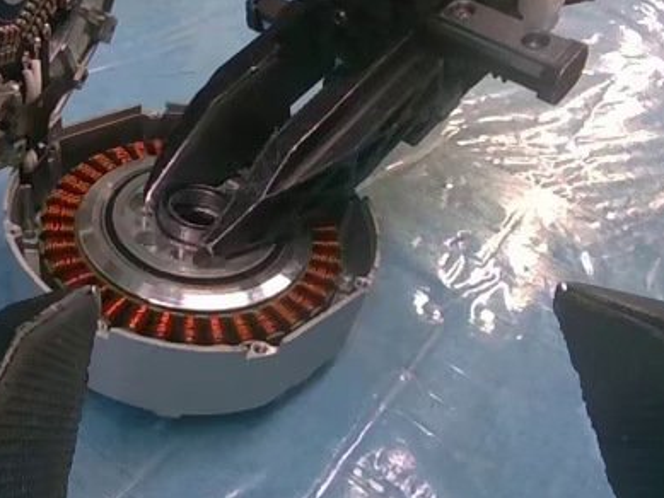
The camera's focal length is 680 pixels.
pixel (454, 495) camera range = 17cm
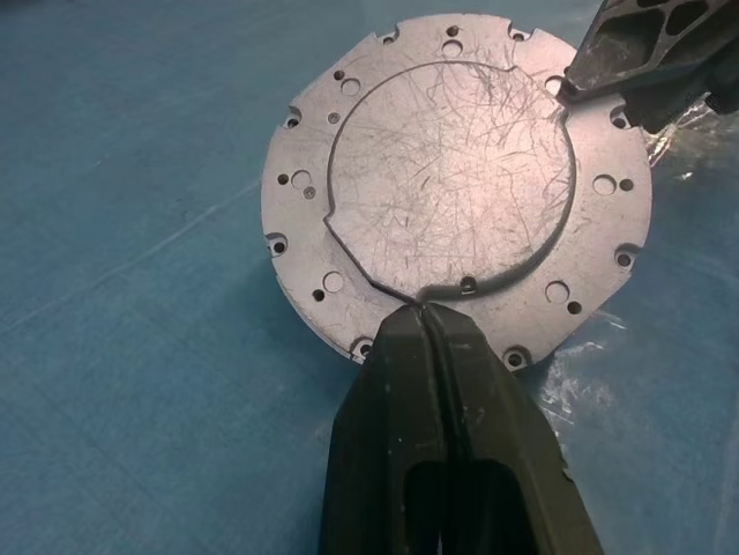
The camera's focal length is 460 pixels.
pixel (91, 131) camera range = 20cm
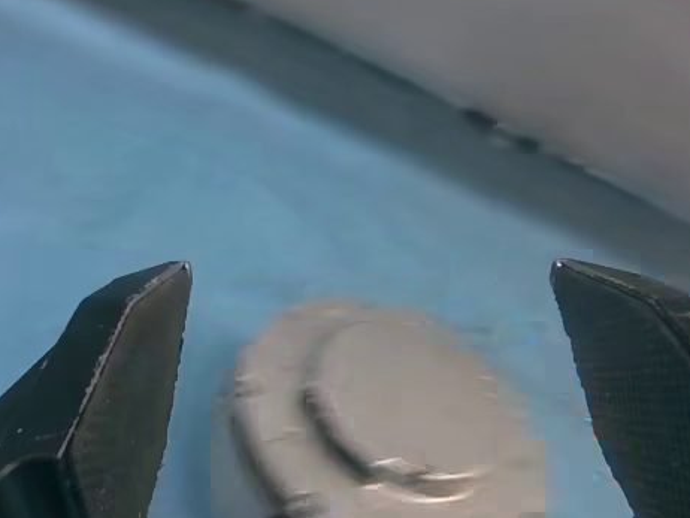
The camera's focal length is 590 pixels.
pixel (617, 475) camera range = 9cm
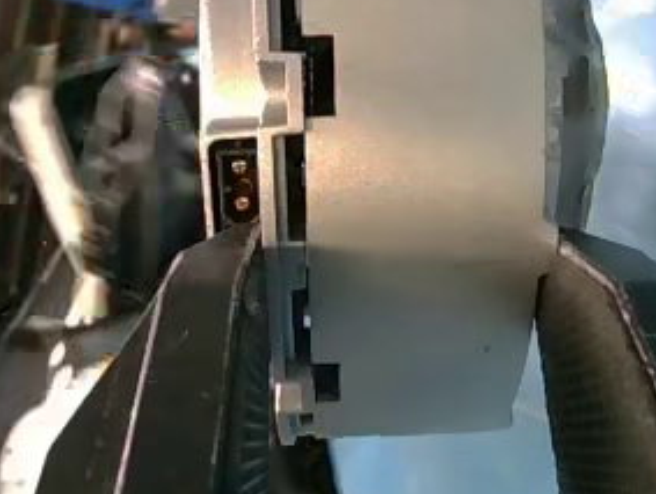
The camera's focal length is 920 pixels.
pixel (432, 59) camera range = 9cm
